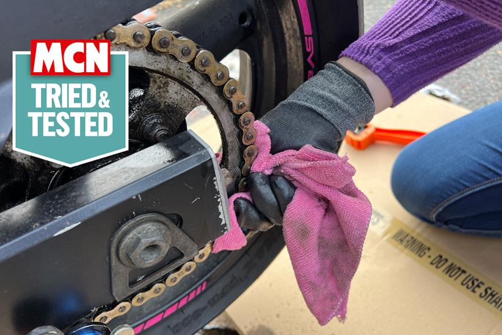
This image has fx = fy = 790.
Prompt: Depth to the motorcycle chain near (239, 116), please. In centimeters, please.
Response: Around 63.3cm

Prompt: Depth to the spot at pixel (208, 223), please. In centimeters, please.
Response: Around 59.8cm

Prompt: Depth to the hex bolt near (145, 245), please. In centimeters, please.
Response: Around 55.4cm

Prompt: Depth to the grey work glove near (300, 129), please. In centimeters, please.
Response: Around 65.6cm

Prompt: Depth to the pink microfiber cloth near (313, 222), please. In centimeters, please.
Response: Around 63.7cm

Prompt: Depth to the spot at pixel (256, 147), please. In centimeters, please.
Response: Around 65.9cm

